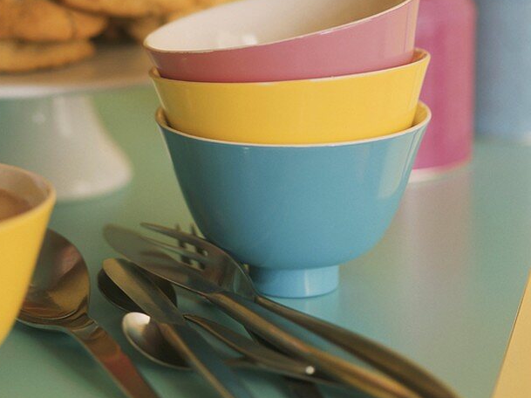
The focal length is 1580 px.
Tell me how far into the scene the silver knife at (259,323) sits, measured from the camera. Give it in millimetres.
Roughly 677 mm.
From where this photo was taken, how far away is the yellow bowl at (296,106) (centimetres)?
Somewhere near 70.5 cm.
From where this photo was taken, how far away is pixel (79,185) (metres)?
It's 0.921 m away.
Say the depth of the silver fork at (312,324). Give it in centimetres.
Depth: 67.3 cm.
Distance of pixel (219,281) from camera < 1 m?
yes
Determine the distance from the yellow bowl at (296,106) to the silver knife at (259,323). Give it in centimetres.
Roughly 9.7 cm in a straight line.
